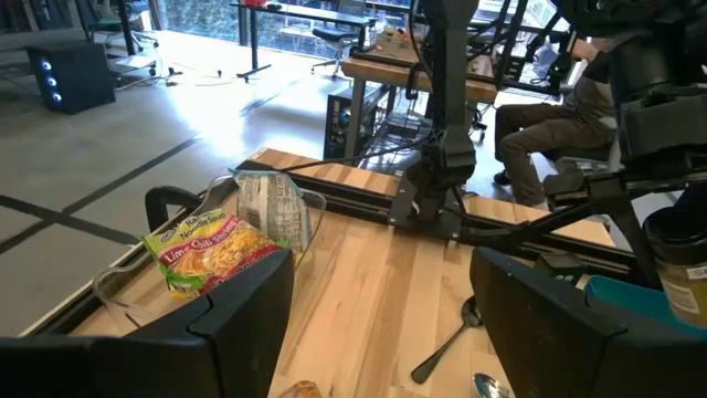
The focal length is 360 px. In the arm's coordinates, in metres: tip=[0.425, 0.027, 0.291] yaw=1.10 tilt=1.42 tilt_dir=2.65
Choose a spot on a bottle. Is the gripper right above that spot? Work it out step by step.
Bottle: pixel (676, 260)
Spot straight below the gripper: below the picture
Gap right in the picture ≈ 0.245 m
Gap up in the picture ≈ 0.129 m
Picture right, in the arm's axes = (cos(yaw), sin(yaw)) = (cos(1.10), sin(1.10)) = (0.454, 0.891)
Picture up, in the arm's axes = (-sin(yaw), cos(yaw)) = (-0.891, 0.454)
Move = gap right * picture right + gap up * picture up = 0.245 * (0.454, 0.891) + 0.129 * (-0.891, 0.454) = (-0.004, 0.277) m
Goal = tip + move = (0.425, 0.027) + (-0.004, 0.277) = (0.421, 0.304) m
Length of the move = sqrt((-0.004)^2 + 0.277^2) = 0.277 m
Lined up (within 0.02 m)? 0.277 >= 0.02, so no
